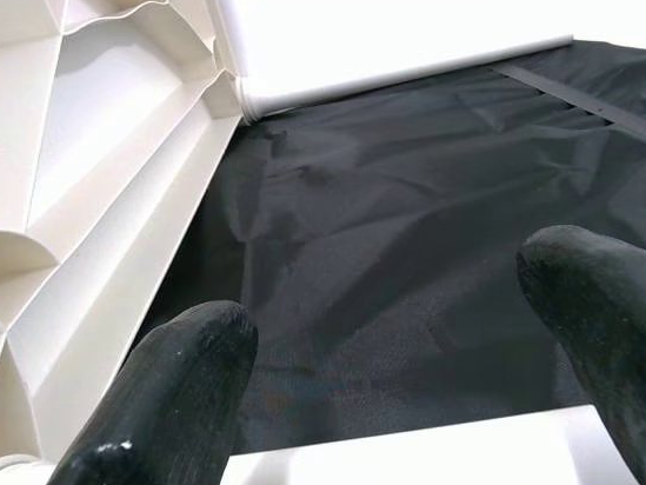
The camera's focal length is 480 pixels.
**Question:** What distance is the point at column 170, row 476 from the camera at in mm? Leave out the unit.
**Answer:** 63

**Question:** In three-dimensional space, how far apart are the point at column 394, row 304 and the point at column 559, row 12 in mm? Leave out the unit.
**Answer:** 499

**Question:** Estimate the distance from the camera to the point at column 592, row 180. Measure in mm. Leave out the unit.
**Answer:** 308

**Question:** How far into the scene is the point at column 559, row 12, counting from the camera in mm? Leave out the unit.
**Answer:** 559

